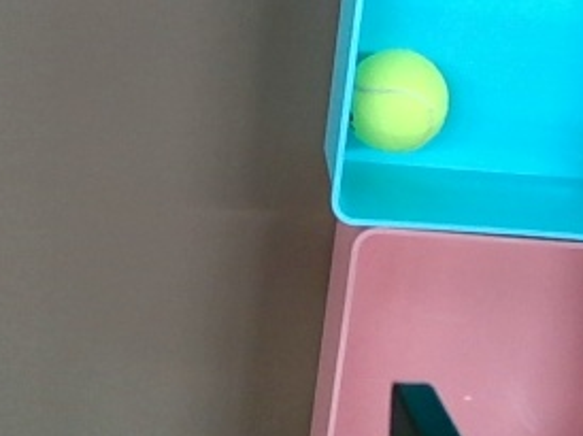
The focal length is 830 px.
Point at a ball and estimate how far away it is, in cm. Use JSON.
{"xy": [401, 103], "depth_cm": 50.1}
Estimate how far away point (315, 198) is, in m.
0.581
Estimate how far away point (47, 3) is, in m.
0.551
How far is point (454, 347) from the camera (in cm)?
60.5
